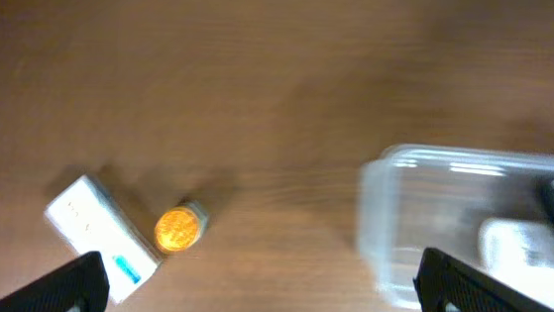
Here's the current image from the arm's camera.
Operator: How far is pixel x=121, y=207 from me, looking through this camera? Answer in m.
Robot: 0.347
Operator: What's the depth to pixel x=36, y=18? Answer in m.
Robot: 0.354
Operator: how far away is pixel x=473, y=248 from the camera in this shot
Answer in m.
Robot: 0.368
Operator: What is the Euclidean distance between pixel x=174, y=49 and pixel x=36, y=18? Answer in m.
Robot: 0.164
Operator: Depth to pixel x=174, y=49, please. Answer in m.
Robot: 0.362
Operator: How far away does pixel x=204, y=127 sit from the point where this was shot? Answer in m.
Robot: 0.358
Operator: Give me the range from the camera to pixel x=33, y=108. Answer in m.
Robot: 0.348
Operator: What's the depth to pixel x=372, y=115? Answer in m.
Robot: 0.371
